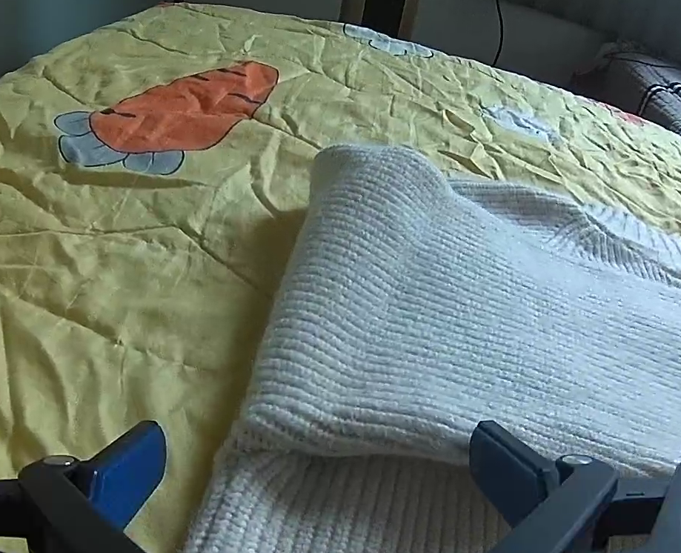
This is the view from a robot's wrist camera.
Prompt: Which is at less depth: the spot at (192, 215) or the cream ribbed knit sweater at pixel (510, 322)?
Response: The cream ribbed knit sweater at pixel (510, 322).

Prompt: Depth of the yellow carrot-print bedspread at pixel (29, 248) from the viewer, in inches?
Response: 8.9 in.

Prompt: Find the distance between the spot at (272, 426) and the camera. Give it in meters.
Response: 0.159 m.

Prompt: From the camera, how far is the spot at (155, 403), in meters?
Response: 0.180 m.

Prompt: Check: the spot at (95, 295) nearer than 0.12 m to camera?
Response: No.

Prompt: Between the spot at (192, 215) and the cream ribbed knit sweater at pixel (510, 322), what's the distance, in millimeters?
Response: 159 mm.

